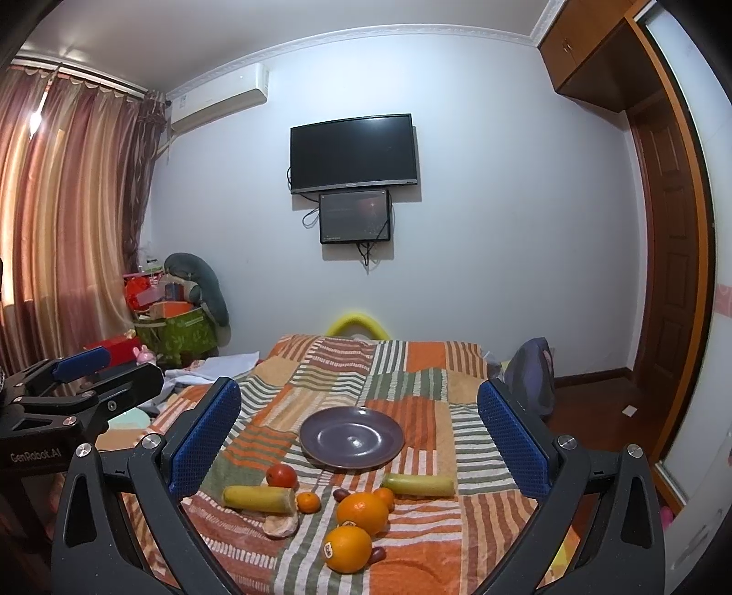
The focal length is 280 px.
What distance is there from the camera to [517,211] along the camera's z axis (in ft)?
4.577

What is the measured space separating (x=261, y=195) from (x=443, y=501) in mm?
1789

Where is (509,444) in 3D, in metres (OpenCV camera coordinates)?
(0.054, 0.051, 0.082)

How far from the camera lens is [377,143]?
4.586 feet

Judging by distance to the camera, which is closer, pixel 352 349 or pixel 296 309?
pixel 352 349

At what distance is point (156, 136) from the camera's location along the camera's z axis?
1592 mm

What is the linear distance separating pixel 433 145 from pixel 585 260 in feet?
3.916

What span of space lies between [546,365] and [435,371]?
1.052m

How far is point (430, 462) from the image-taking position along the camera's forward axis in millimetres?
419

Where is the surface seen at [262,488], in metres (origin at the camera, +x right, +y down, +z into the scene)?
(-0.129, 0.248, 0.306)

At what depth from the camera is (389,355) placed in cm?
86.0

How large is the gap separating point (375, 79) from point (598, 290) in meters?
1.983

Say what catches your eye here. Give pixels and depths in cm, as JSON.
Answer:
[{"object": "empty purple plate", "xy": [353, 437], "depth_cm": 49.3}, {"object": "long yellow fruit", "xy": [258, 498], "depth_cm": 29.2}, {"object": "beige peel", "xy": [279, 526], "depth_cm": 26.7}, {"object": "small tangerine", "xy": [309, 503], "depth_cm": 31.5}, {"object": "backpack", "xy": [530, 370], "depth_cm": 131.7}, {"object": "red apple", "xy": [281, 475], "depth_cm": 35.1}]

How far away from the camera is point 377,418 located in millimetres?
545

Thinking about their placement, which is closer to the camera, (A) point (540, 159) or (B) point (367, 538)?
(B) point (367, 538)

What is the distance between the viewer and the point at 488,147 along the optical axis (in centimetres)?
135.2

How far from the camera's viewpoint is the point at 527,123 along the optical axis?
126.2 centimetres
